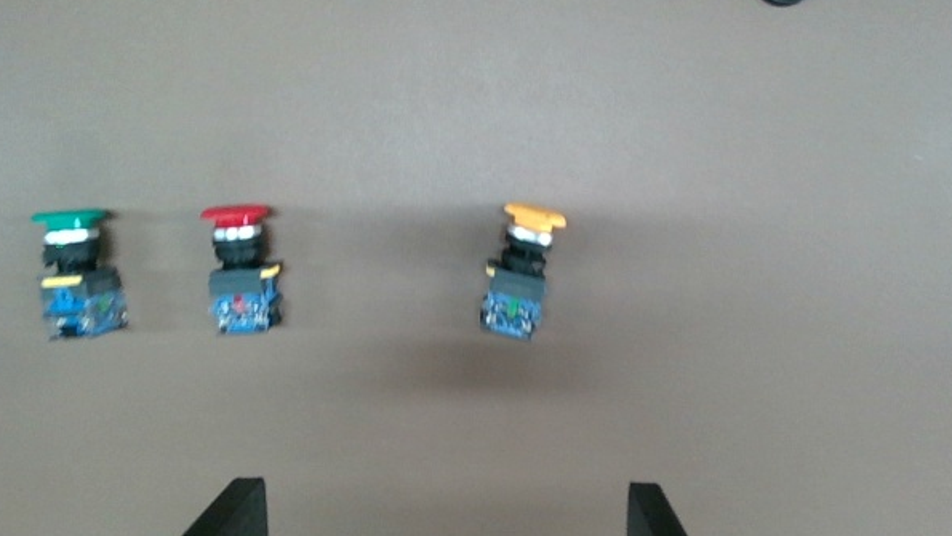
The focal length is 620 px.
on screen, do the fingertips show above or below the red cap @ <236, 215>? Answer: below
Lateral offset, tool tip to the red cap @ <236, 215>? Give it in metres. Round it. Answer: left 0.14 metres
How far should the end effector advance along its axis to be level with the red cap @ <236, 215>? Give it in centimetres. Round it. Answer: approximately 22 centimetres
